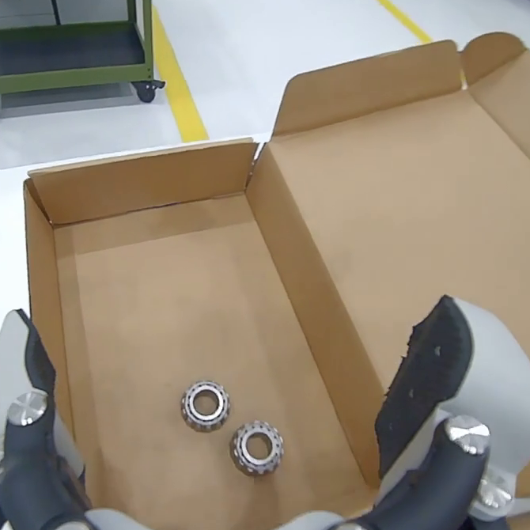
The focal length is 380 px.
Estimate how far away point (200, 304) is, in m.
0.337
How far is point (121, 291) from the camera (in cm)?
33.8
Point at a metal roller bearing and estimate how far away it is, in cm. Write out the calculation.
Pixel: (204, 422)
Edges: (205, 380), (205, 431)
Size in pixels = 431 - 380 = 51 px
Real size: about 3.7 cm
Depth = focal length * real size / size in pixels = 380 * 3.7 / 51 = 27.6 cm
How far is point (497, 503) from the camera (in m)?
0.076
